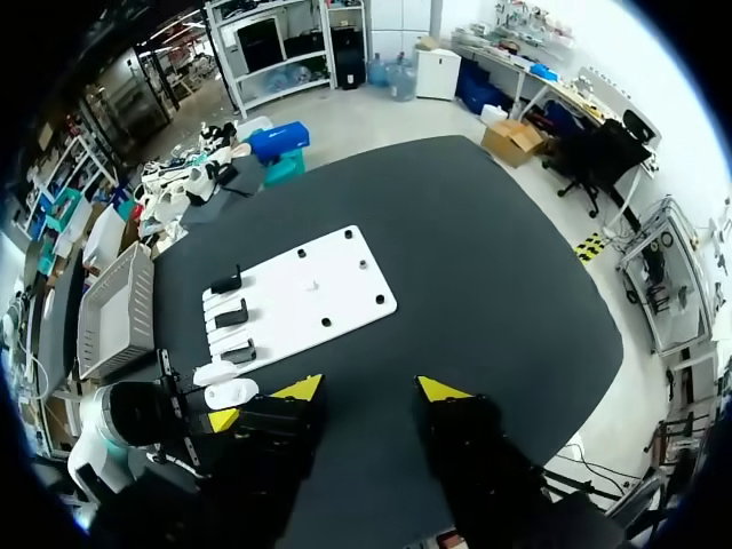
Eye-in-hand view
> If I'm looking through this camera, how far away is the surface at 450,325? Answer in cm. Reply in plain English.
That's 32.8 cm.
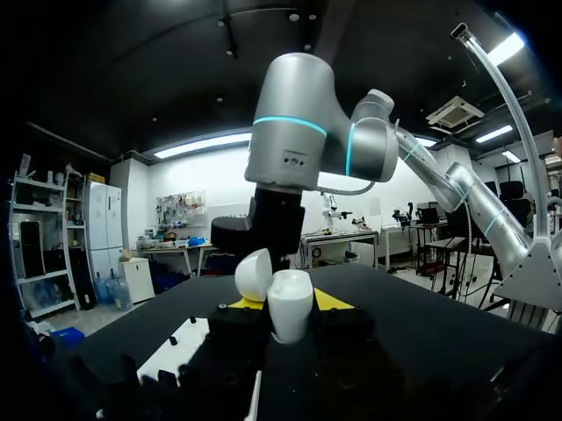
> If I'm looking through this camera, how far away is the surface at 240,91? Answer in cm. Reply in plain English.
That's 247.9 cm.
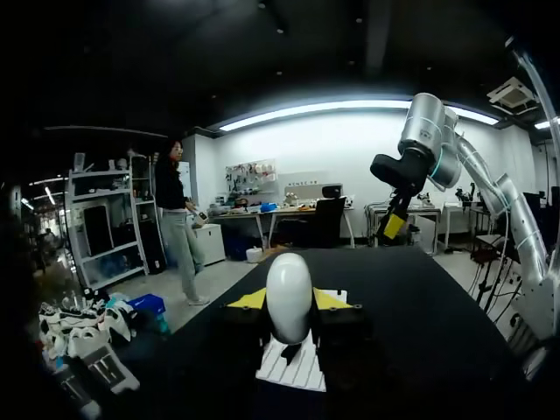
> If I'm looking through this camera, how far away is the surface at 238,188? Answer in cm. Reply in plain English.
That's 374.1 cm.
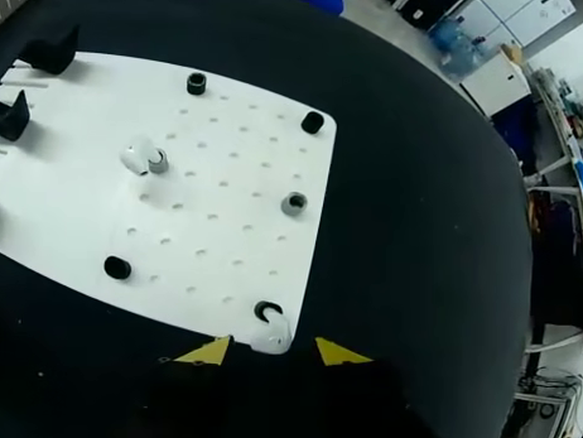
> If I'm looking through this camera, how far away is the surface at 266,150? Answer in cm. Reply in plain English.
That's 15.9 cm.
